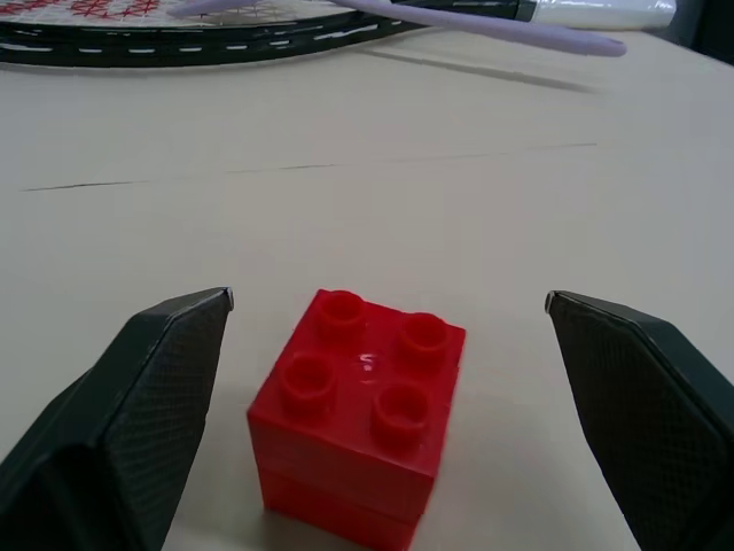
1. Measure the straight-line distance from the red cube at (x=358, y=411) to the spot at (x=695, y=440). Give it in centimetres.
It comes to 5.0 cm.
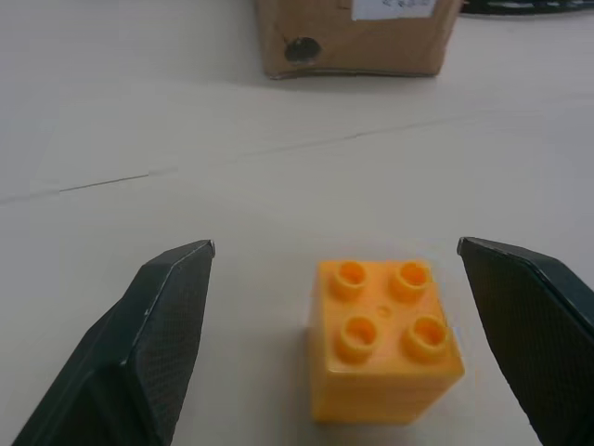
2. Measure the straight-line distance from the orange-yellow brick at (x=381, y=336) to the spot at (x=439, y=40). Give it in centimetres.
It comes to 22.6 cm.
